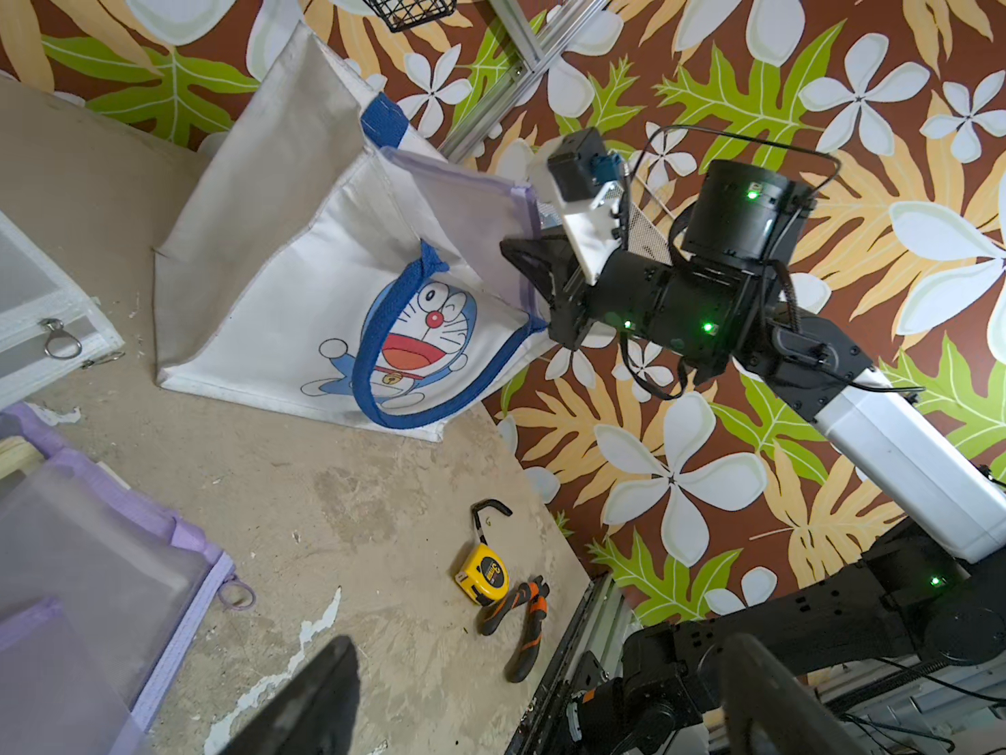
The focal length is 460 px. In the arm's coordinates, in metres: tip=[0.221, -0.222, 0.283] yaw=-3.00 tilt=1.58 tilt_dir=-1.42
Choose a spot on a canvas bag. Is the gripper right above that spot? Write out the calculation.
Canvas bag: pixel (343, 305)
Spot straight below the gripper: below the picture
Offset right in the picture ≈ -0.100 m
Offset up in the picture ≈ 0.303 m
Picture right, in the arm's axes = (cos(yaw), sin(yaw)) = (cos(-3.00), sin(-3.00)) = (-0.990, -0.141)
Picture up, in the arm's axes = (-sin(yaw), cos(yaw)) = (0.141, -0.990)
Move = offset right * picture right + offset up * picture up = -0.100 * (-0.990, -0.141) + 0.303 * (0.141, -0.990) = (0.142, -0.286) m
Target = tip + move = (0.221, -0.222) + (0.142, -0.286) = (0.363, -0.508) m
Distance to move = sqrt(0.142^2 + (-0.286)^2) = 0.319 m
Lined up (within 0.02 m)? 0.319 >= 0.02, so no
